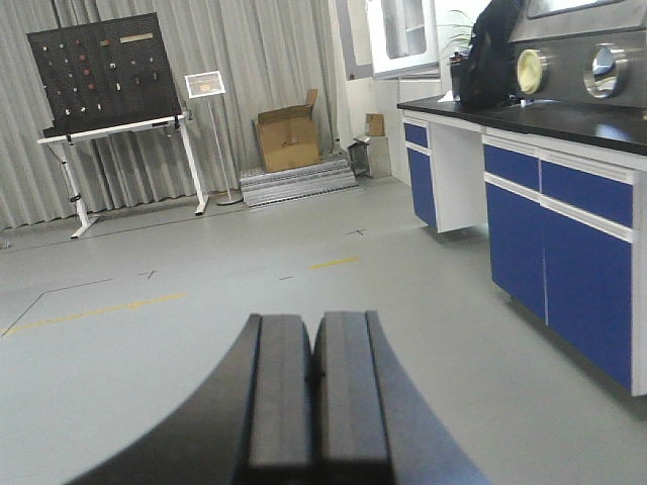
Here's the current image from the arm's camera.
the surface at (107, 320) vs the surface at (274, 171) farther	The surface at (274, 171).
Distance (the surface at (274, 171), the surface at (420, 157))	188 cm.
the surface at (420, 157) observed depth	268 cm.
the surface at (172, 107) distance from viewpoint	396 cm.
